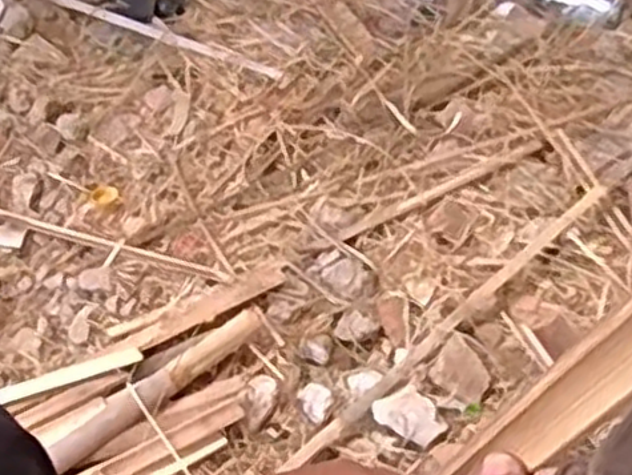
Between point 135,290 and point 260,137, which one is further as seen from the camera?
point 260,137

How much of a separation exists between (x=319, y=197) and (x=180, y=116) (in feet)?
0.904

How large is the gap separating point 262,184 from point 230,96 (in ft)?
0.603

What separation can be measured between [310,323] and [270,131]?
13.72 inches

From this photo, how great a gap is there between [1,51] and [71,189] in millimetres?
331

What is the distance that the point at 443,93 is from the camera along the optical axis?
1.410 meters

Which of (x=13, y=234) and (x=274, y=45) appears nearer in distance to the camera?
(x=13, y=234)

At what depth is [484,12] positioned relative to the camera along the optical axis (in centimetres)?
157.8

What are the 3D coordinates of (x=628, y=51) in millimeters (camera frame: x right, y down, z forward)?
(484, -288, 1507)

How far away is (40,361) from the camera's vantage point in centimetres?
108.7

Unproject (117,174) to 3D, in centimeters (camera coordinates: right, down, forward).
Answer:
(-29.5, -9.4, 130.5)

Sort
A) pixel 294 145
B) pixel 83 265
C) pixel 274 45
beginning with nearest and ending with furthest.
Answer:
pixel 83 265 < pixel 294 145 < pixel 274 45

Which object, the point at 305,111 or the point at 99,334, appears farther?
the point at 305,111

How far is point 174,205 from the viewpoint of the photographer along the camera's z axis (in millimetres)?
1261

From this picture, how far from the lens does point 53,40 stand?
58.80 inches

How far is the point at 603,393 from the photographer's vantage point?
14.16 inches

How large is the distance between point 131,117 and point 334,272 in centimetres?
44.1

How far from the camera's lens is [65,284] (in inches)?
46.04

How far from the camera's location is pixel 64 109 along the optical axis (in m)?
1.377

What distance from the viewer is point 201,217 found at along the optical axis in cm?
124.6

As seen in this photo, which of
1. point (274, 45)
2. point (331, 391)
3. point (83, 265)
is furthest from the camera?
point (274, 45)

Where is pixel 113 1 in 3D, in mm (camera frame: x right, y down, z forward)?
(-369, -428, 1620)

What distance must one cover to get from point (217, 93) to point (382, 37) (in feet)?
0.954
